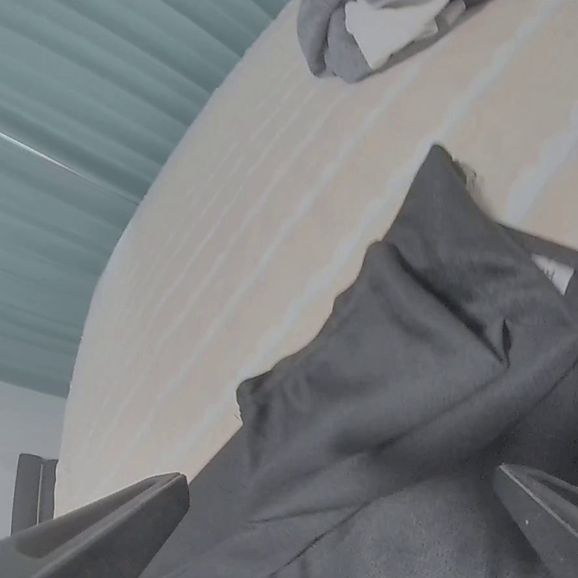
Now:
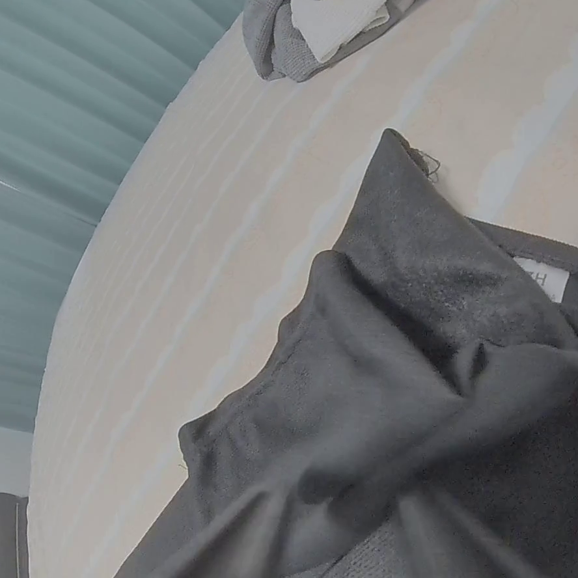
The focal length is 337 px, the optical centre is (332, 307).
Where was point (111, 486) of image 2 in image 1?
[153, 442]
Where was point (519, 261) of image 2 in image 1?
[535, 258]
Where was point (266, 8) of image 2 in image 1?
[321, 11]
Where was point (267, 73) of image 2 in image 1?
[319, 71]
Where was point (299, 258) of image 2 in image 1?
[350, 244]
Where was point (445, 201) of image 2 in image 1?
[479, 208]
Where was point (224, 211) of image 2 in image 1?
[278, 198]
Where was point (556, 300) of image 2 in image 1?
[562, 290]
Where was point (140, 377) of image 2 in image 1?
[190, 343]
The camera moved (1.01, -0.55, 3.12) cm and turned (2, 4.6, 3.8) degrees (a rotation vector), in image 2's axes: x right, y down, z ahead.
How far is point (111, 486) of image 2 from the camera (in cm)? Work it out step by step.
Same point in image 1: (153, 442)
Lens distortion: too large to triangulate
Estimated depth ≈ 27.7 cm
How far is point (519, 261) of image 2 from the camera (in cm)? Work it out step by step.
Same point in image 1: (535, 258)
Lens distortion: too large to triangulate
Estimated depth ≈ 11.3 cm
